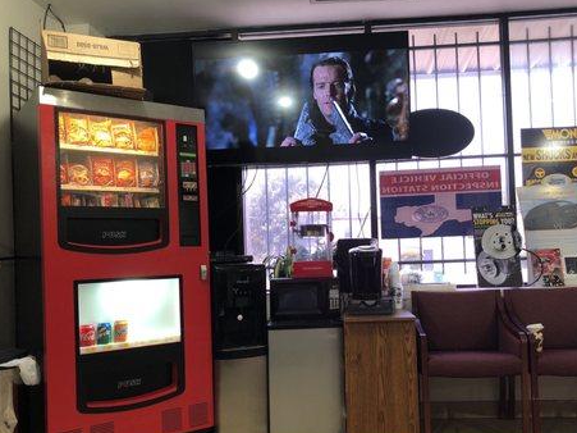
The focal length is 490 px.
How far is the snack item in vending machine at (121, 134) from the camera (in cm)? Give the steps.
Edges: (122, 122), (122, 149)
True span ≈ 16.5 cm
Span in the image = 149 − 122 = 27 px
Depth = focal length × true span / span in the image = 490 × 16.5 / 27 = 299.4 cm
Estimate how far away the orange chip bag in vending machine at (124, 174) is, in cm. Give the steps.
Edges: (126, 159), (126, 187)
True span ≈ 17.1 cm
Span in the image = 187 − 159 = 28 px
Depth = focal length × true span / span in the image = 490 × 17.1 / 28 = 299.2 cm
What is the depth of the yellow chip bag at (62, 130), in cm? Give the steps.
Edges: (61, 112), (62, 143)
True span ≈ 17.7 cm
Span in the image = √((62 − 61)² + (143 − 112)²) = 31 px
Depth = focal length × true span / span in the image = 490 × 17.7 / 31 = 279.8 cm
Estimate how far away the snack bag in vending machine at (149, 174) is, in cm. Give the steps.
Edges: (148, 161), (148, 188)
True span ≈ 16.9 cm
Span in the image = 188 − 161 = 27 px
Depth = focal length × true span / span in the image = 490 × 16.9 / 27 = 306.7 cm
